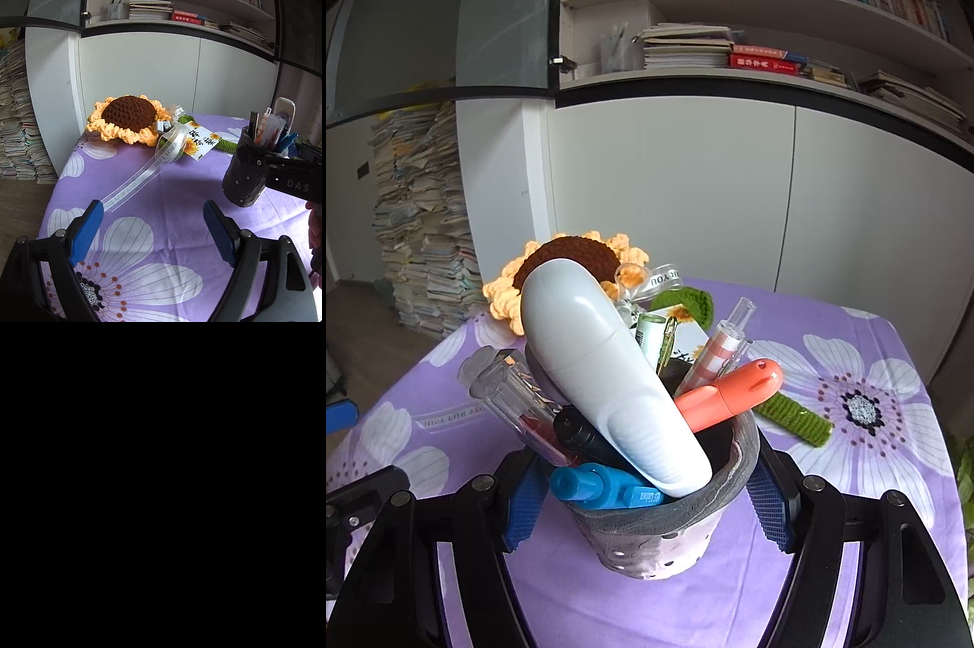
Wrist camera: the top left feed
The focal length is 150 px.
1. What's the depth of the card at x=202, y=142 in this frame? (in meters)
0.302 meters.
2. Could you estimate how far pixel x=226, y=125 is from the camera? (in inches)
18.0 inches.
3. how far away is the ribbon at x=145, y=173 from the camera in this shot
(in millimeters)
259 millimeters.
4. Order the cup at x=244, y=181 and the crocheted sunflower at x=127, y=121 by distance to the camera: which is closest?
The cup.
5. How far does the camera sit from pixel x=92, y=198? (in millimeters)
208 millimeters.
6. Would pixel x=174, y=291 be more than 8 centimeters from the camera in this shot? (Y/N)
Y.
